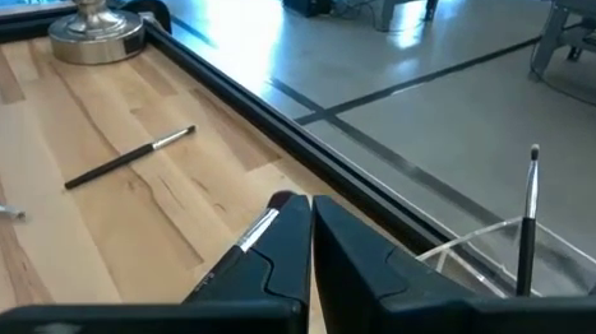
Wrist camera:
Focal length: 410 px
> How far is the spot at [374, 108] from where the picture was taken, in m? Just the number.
2.196
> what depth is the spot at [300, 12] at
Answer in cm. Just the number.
345.1
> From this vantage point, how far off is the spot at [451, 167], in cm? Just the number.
182.7
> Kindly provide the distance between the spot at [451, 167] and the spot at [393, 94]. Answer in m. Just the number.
0.669
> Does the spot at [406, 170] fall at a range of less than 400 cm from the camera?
Yep
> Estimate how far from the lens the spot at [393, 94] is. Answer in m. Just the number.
2.343
